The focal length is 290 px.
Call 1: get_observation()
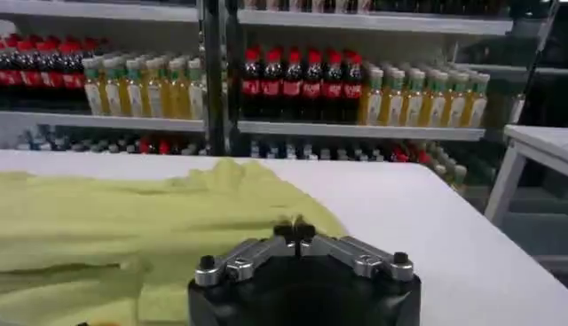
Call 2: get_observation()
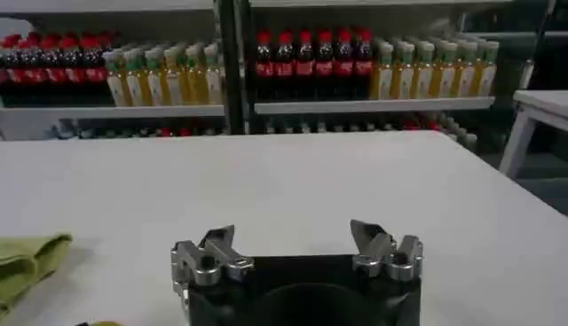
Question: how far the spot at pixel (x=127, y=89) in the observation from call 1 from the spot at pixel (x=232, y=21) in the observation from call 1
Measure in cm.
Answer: 44

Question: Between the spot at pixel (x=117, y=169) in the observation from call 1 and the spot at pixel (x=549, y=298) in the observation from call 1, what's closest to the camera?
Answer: spot at pixel (x=549, y=298) in the observation from call 1

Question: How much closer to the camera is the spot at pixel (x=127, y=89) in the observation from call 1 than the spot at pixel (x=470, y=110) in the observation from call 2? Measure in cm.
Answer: 23

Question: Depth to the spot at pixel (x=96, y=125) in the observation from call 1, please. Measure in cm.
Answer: 103

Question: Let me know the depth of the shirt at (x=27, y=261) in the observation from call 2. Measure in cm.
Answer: 27

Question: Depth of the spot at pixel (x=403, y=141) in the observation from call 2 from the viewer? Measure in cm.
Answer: 56

